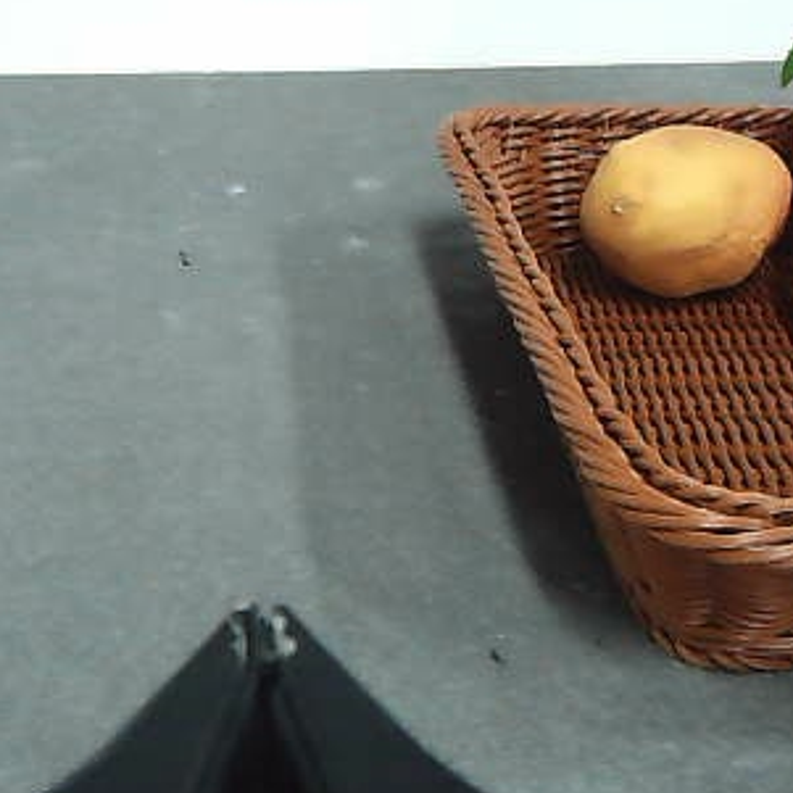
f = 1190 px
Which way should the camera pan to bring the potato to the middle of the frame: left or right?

Right.

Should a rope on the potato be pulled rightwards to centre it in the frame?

No.

